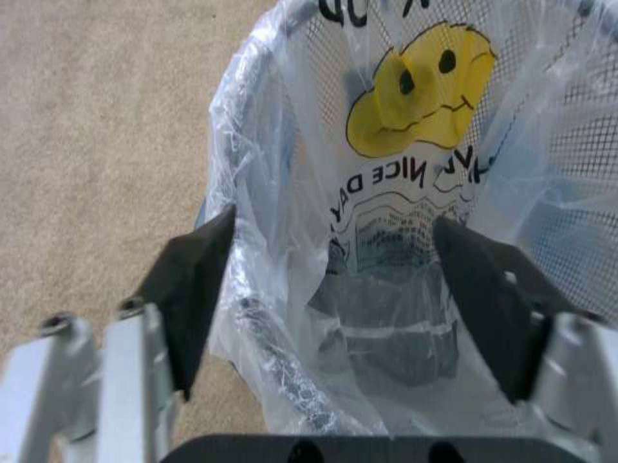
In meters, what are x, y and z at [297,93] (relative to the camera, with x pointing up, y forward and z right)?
(0.066, 0.195, -0.007)

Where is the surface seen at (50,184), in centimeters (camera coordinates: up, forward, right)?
(5.3, 44.5, -37.7)

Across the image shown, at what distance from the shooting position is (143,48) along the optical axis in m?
0.526

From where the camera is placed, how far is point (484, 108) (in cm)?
23.5

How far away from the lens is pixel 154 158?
0.454 meters

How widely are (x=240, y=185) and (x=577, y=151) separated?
0.206m

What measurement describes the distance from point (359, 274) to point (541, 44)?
0.236m

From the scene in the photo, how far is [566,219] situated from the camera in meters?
0.205

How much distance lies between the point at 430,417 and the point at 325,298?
0.473 ft

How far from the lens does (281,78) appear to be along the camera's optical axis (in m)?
0.179

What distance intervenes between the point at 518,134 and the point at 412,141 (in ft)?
0.258

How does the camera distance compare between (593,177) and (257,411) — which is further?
(257,411)

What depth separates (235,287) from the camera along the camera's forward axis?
0.122 metres

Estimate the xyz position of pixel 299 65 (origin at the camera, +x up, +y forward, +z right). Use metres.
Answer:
(0.077, 0.189, -0.006)

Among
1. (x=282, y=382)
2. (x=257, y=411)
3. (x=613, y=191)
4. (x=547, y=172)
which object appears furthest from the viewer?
(x=257, y=411)

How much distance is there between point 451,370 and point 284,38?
30.1 centimetres

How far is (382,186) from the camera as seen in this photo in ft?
0.995

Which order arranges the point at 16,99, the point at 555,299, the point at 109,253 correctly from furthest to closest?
the point at 16,99, the point at 109,253, the point at 555,299

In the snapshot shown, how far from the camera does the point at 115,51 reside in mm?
528

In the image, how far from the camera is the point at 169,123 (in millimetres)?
473

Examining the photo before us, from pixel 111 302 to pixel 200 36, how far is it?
1.169 ft

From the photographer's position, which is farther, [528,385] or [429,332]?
[429,332]

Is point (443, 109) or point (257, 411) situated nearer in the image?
point (443, 109)
